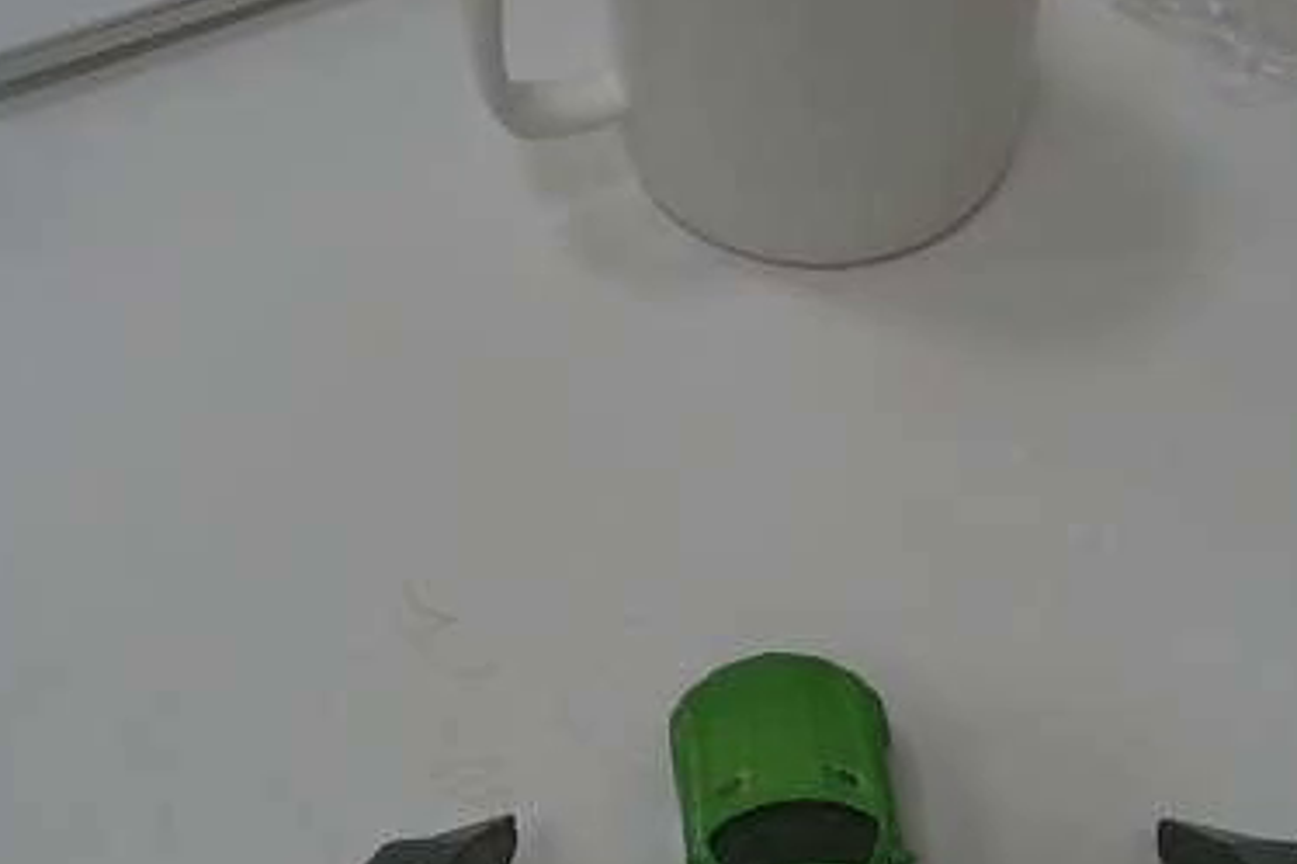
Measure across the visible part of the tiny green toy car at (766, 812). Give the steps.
Real span ≈ 3.4 cm
Endpoints: (685, 821), (892, 800)
Apparent span = √((892 − 685)² + (821 − 800)²) = 208 px
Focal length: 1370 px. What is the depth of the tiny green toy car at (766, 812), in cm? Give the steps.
Depth = focal length × real span / apparent span = 1370 × 3.4 / 208 = 22.4 cm
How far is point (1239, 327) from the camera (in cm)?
29.3
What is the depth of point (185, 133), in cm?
31.5
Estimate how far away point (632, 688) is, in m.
0.250
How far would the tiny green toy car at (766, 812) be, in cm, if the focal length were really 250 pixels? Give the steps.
Depth = focal length × real span / apparent span = 250 × 3.4 / 208 = 4.1 cm
